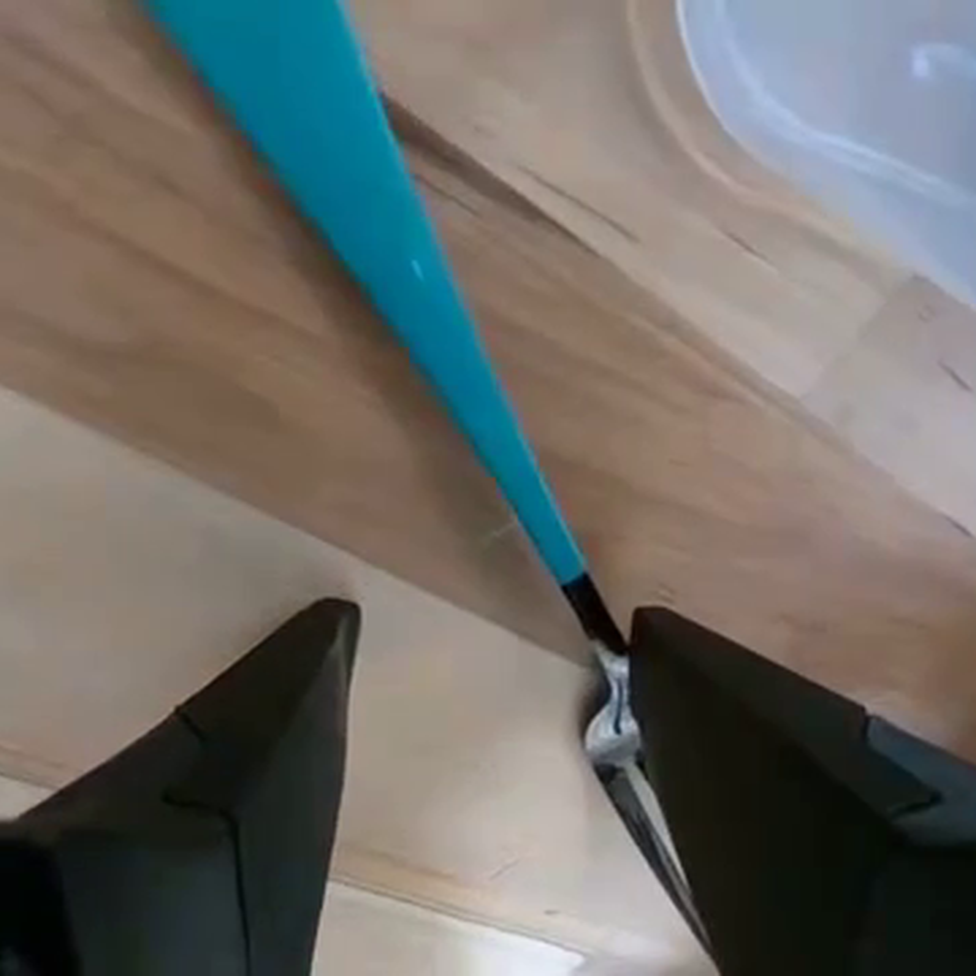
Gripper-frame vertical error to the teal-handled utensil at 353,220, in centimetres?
5.0 cm up
